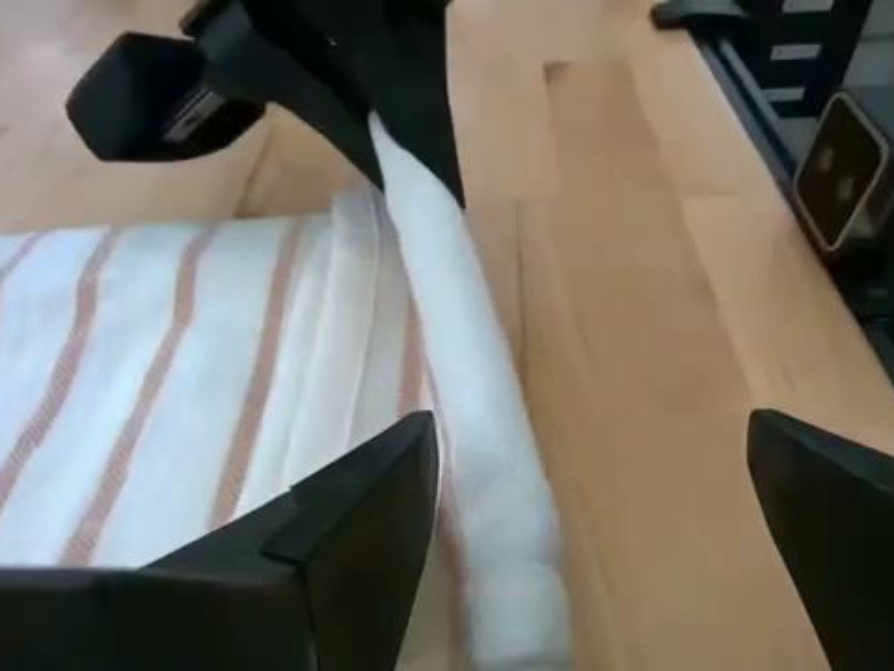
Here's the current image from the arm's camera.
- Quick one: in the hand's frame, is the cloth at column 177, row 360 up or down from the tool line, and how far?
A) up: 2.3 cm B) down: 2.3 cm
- B
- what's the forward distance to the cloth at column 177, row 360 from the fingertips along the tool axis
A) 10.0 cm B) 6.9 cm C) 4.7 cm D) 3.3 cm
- A
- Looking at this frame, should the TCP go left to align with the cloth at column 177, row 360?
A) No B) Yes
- B
